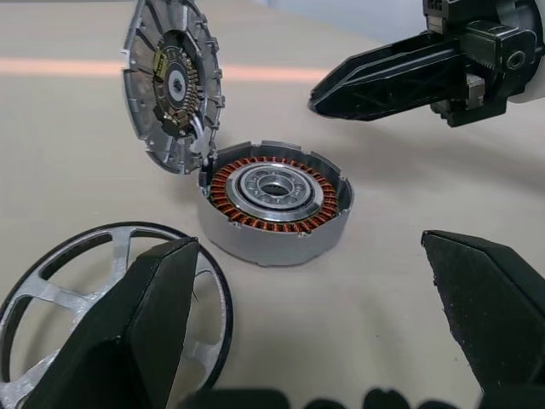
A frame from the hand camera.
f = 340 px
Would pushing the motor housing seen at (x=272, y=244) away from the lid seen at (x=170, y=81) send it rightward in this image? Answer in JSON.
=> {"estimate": "yes"}
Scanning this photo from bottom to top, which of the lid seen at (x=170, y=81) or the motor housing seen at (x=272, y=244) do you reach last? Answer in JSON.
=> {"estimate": "the lid"}
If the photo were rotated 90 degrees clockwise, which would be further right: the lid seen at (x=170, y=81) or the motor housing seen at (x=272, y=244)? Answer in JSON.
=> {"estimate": "the lid"}
